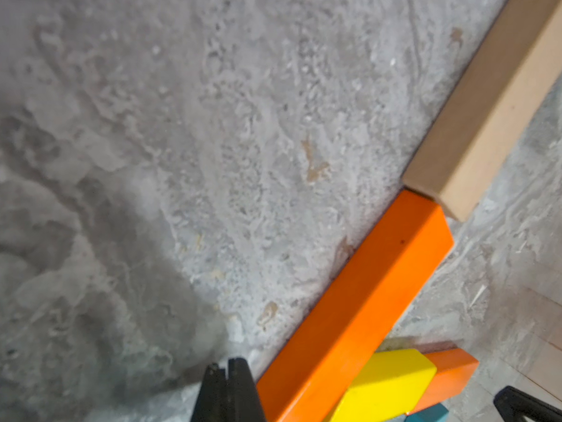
<question>What's the depth to point (392, 285)? Reply in plain English.</question>
<answer>From the viewpoint of this photo, point (392, 285) is 11.9 centimetres away.</answer>
<question>Determine whether point (323, 420) or point (84, 358) is closer to the camera. Reply in plain English.</question>
<answer>From the camera's viewpoint, the closer of point (323, 420) and point (84, 358) is point (84, 358).</answer>
<question>What's the range from the camera to point (139, 54)? Reply in plain English.</question>
<answer>Along the camera's viewing axis, point (139, 54) is 5.0 centimetres out.</answer>
<question>What's the depth to point (375, 218)? Reply in plain English.</question>
<answer>Point (375, 218) sits 12.1 centimetres from the camera.</answer>
<question>I'd like to know which is nearer the camera: point (164, 152) or point (449, 99). Reply in plain English.</question>
<answer>Of point (449, 99) and point (164, 152), the one nearer the lens is point (164, 152).</answer>
<question>Distance between point (323, 420) and point (375, 218) please
Reply in plain English.</question>
<answer>The distance separating point (323, 420) and point (375, 218) is roughly 7.8 centimetres.</answer>
